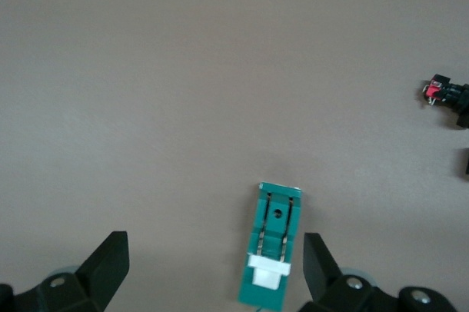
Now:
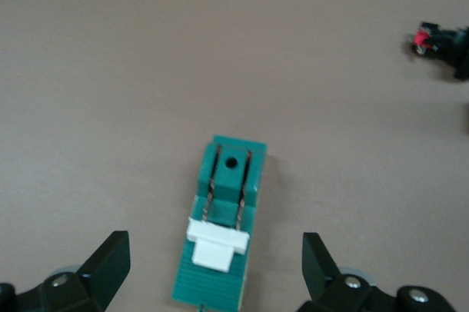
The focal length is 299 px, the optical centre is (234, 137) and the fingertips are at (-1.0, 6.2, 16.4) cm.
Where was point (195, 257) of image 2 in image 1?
[255, 280]
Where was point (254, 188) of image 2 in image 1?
[295, 233]
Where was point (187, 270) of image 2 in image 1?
[248, 285]
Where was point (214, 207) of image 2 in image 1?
[265, 241]
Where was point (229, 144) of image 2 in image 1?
[274, 190]
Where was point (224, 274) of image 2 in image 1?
[274, 290]
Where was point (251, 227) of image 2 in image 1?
[290, 255]
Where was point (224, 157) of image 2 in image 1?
[273, 209]
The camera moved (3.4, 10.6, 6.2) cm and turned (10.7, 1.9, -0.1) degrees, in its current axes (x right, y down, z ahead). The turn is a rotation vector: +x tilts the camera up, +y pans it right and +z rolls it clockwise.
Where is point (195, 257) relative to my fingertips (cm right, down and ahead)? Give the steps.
Match in image 1: (255, 280)
Lens distortion: small
Without the rotation = (255, 280) rotated by (-10.7, -1.9, 0.1) degrees = (247, 356)
Disparity in y = 356 − 257 = 99 px
Pixels from centre = 356 − 137 = 219 px
Depth = (focal length × move down − pixels from centre × move ahead) ÷ disparity = (299 × 10.6 − 219 × 6.2) ÷ 99 = (3169.4 − 1357.8) ÷ 99 = 1811.6 ÷ 99 = 18.3 cm
Right of the camera = (x − centre x) × depth ÷ focal length = (195 − 234) × 18.3 ÷ 299 = -2.4 cm
Down from the camera = (y − centre y) × depth ÷ focal length = (257 − 137) × 18.3 ÷ 299 = 7.3 cm
Offset = (right, down, depth) − fingertips = (-2.4, 7.3, 18.3) − (-1.0, 6.2, 16.4) = (-1.4, 1.1, 1.9) cm
Is that point where the fingertips would close? no
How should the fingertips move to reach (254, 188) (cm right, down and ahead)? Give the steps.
Match in image 1: (295, 233)
Lens distortion: small
Without the rotation = (295, 233) rotated by (-10.7, -1.9, 0.1) degrees = (289, 299)
Disparity in y = 299 − 188 = 111 px
Pixels from centre = 299 − 137 = 162 px
Depth = (focal length × move down − pixels from centre × move ahead) ÷ disparity = (299 × 10.6 − 162 × 6.2) ÷ 111 = (3169.4 − 1004.4) ÷ 111 = 2165 ÷ 111 = 19.5 cm
Right of the camera = (x − centre x) × depth ÷ focal length = (254 − 234) × 19.5 ÷ 299 = 1.3 cm
Down from the camera = (y − centre y) × depth ÷ focal length = (188 − 137) × 19.5 ÷ 299 = 3.3 cm
Offset = (right, down, depth) − fingertips = (1.3, 3.3, 19.5) − (-1.0, 6.2, 16.4) = (2.3, -2.9, 3.1) cm
Is that point where the fingertips would close? no
